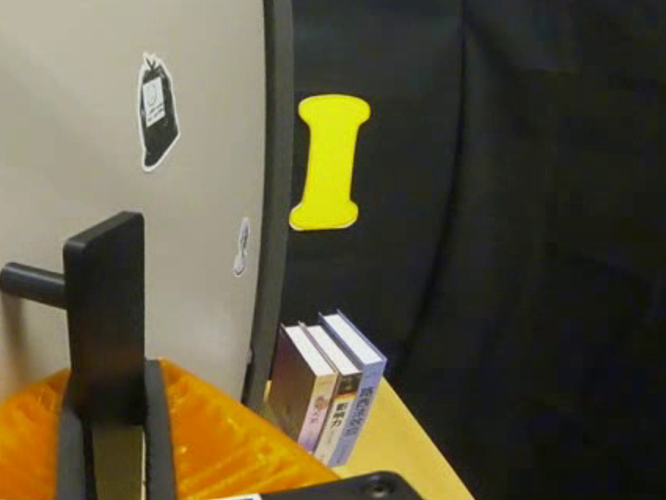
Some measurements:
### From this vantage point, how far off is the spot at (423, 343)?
1300 millimetres

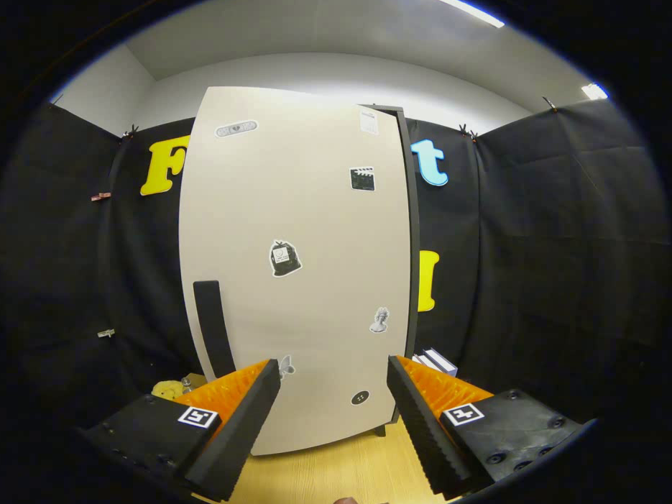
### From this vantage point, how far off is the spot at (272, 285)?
274 millimetres

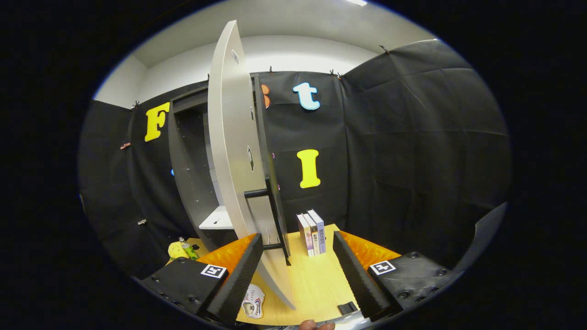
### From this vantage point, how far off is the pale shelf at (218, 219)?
545 millimetres

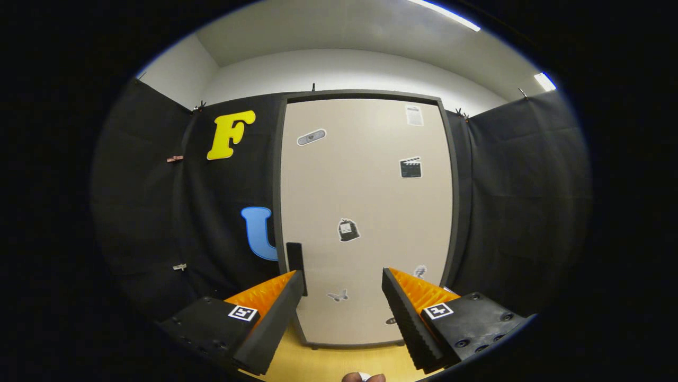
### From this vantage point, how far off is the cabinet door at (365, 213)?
312 millimetres

